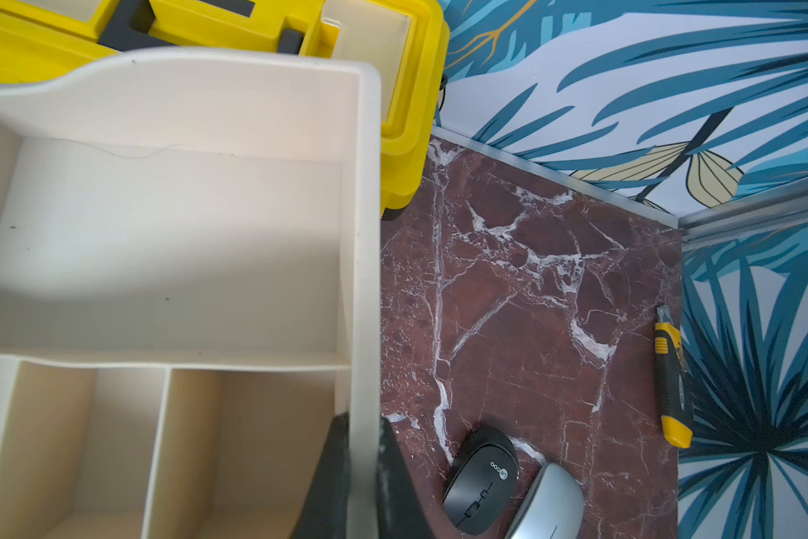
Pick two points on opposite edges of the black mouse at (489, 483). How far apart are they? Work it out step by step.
Physical span ≈ 6.5 cm
Edges: (455, 472), (515, 492)
Span in the image = √((515 − 455)² + (492 − 472)²) = 63 px
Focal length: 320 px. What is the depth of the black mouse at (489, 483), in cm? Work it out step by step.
Depth = focal length × physical span / span in the image = 320 × 6.5 / 63 = 33.0 cm
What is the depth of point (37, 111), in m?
0.135
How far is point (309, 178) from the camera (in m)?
0.156
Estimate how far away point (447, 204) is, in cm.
42.9
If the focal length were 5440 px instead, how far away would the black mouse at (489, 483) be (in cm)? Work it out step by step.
Depth = focal length × physical span / span in the image = 5440 × 6.5 / 63 = 561.3 cm
